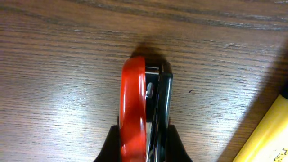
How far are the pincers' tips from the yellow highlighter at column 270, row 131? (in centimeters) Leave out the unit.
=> 7
